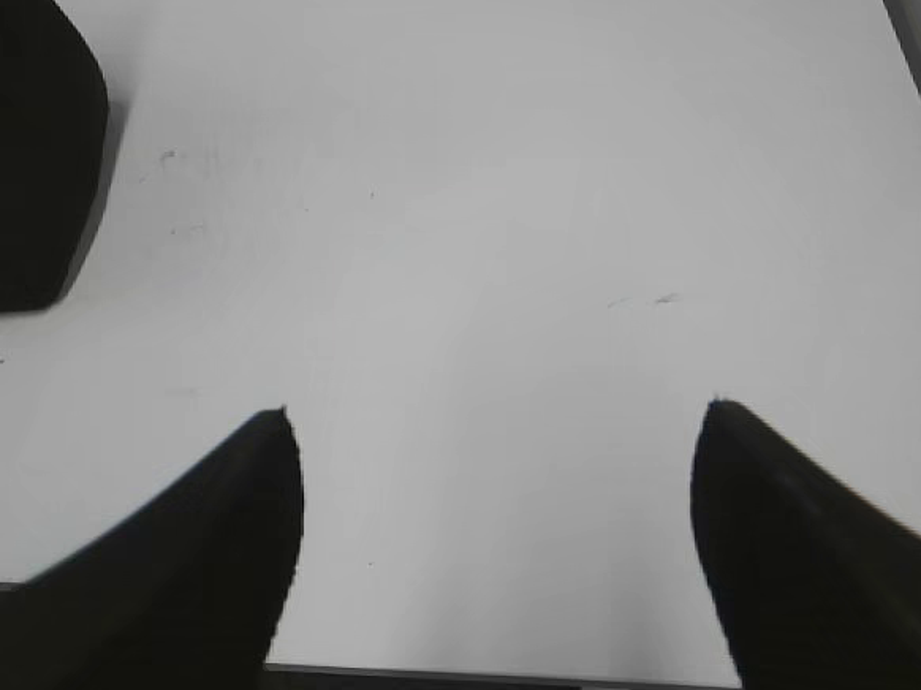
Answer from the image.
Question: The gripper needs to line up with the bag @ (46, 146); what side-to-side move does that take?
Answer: left 0.205 m

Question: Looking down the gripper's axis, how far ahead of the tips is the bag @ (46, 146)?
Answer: 0.266 m

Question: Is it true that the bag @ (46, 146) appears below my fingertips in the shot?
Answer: no

